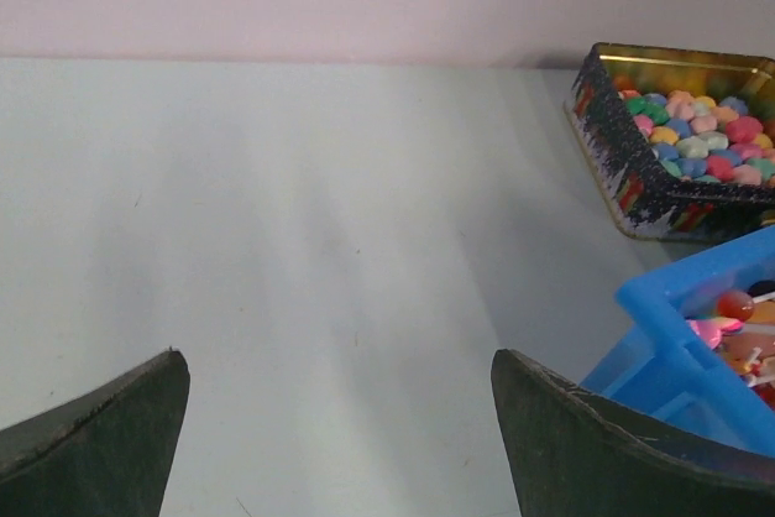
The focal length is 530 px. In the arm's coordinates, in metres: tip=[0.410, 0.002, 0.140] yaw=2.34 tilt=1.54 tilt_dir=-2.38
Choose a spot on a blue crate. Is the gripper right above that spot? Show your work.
Blue crate: at (661, 374)
Spot straight below the gripper: (316, 502)
Offset right in the picture ≈ 0.126 m
Offset up in the picture ≈ 0.021 m
Picture right, in the arm's axes = (cos(yaw), sin(yaw)) = (cos(2.34), sin(2.34)) = (-0.696, 0.718)
Picture up, in the arm's axes = (-sin(yaw), cos(yaw)) = (-0.718, -0.696)
Move = offset right · picture right + offset up · picture up = 0.126 · (-0.696, 0.718) + 0.021 · (-0.718, -0.696) = (-0.103, 0.076) m
Goal = tip + move = (0.410, 0.002) + (-0.103, 0.076) = (0.307, 0.078) m
Length of the move = √((-0.103)² + 0.076²) = 0.128 m
Lined up (within 0.02 m)? 0.128 ≥ 0.02, so no
